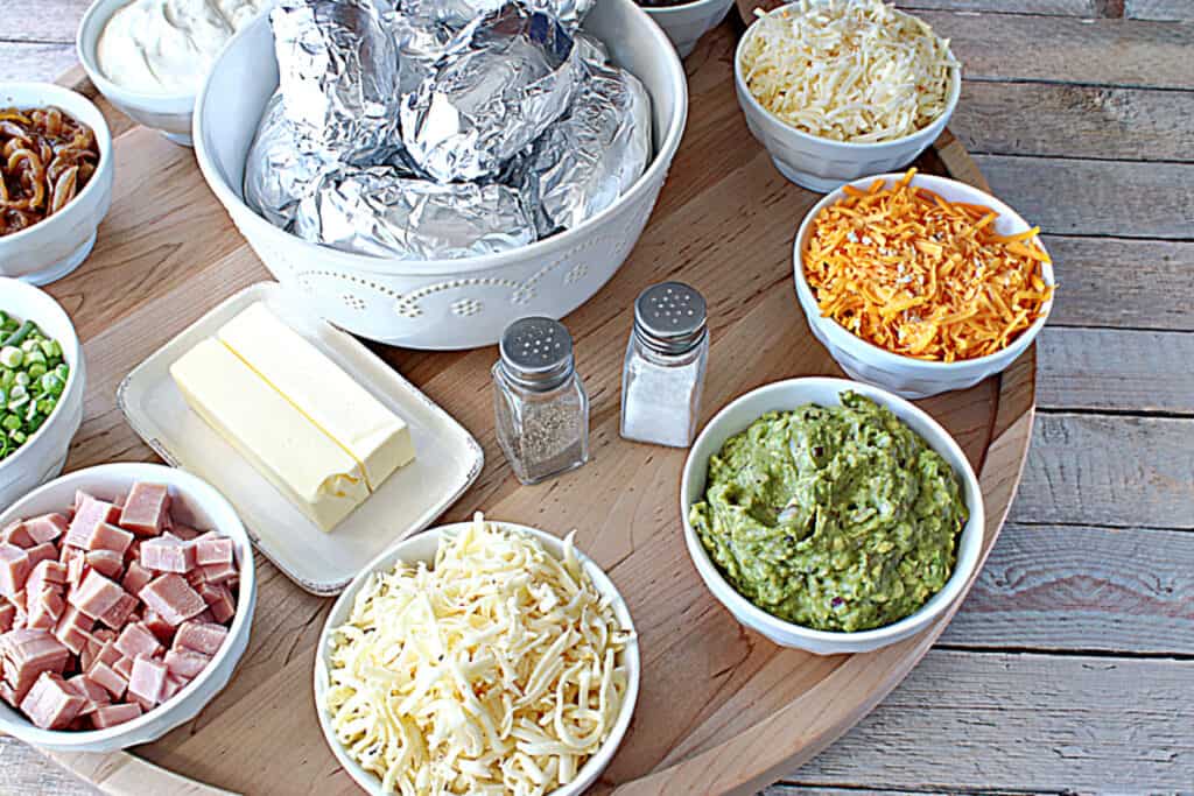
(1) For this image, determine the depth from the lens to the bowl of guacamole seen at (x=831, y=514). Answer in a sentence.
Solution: The camera sees the bowl of guacamole seen at (x=831, y=514) at a depth of 0.755 metres.
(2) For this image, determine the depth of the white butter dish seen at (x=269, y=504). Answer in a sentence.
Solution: The camera sees the white butter dish seen at (x=269, y=504) at a depth of 0.812 metres.
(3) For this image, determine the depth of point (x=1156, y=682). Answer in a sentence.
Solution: The camera sees point (x=1156, y=682) at a depth of 0.907 metres.
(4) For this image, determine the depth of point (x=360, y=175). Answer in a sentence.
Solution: The camera sees point (x=360, y=175) at a depth of 0.813 metres.
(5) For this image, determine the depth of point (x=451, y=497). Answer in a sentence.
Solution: The camera sees point (x=451, y=497) at a depth of 0.807 metres.
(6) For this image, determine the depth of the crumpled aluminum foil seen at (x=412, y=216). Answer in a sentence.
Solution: The camera sees the crumpled aluminum foil seen at (x=412, y=216) at a depth of 0.795 metres.
